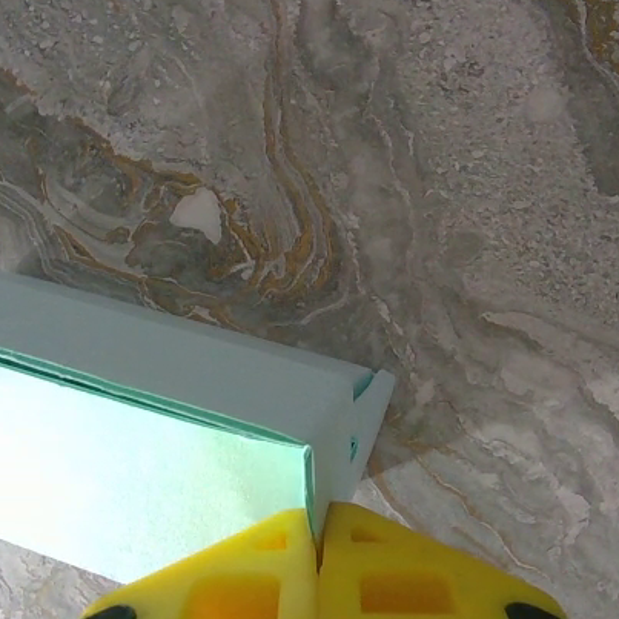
To land the fingertips on the paper box at pixel (106,435), translate the gripper 3.7 centimeters left, 0.8 centimeters up and 1.6 centimeters forward.
